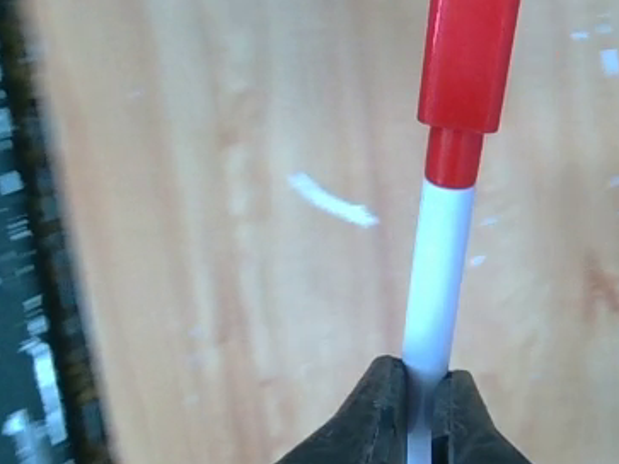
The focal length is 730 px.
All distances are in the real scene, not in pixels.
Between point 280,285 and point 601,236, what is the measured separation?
0.390ft

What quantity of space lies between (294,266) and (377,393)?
0.158 metres

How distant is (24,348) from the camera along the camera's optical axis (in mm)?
329

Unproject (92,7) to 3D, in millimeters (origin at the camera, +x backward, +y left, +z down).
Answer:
(-296, 77, -82)

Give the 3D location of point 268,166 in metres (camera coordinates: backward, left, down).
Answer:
(-0.277, 0.013, -0.023)

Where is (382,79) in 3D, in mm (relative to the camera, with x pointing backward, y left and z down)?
(-257, -26, -52)

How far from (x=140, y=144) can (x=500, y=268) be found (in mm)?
143

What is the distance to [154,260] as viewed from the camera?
299 mm

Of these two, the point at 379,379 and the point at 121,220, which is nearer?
the point at 379,379

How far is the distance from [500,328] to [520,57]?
9.3cm

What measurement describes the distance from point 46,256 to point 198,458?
0.103 meters

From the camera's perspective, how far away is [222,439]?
29.8 centimetres

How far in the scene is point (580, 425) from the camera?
243 millimetres

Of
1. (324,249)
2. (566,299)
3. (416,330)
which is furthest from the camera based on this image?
(324,249)

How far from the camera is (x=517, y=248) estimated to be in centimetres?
24.6

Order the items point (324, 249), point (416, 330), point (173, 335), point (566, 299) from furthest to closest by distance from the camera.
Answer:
point (173, 335)
point (324, 249)
point (566, 299)
point (416, 330)

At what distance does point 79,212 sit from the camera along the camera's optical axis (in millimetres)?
309

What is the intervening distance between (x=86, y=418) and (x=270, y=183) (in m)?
0.135

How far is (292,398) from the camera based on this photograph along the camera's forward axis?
0.934 feet

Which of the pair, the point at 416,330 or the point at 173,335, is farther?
the point at 173,335

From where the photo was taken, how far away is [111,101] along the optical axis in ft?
0.978

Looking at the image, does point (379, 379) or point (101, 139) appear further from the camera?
point (101, 139)

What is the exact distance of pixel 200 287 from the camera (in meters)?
0.293
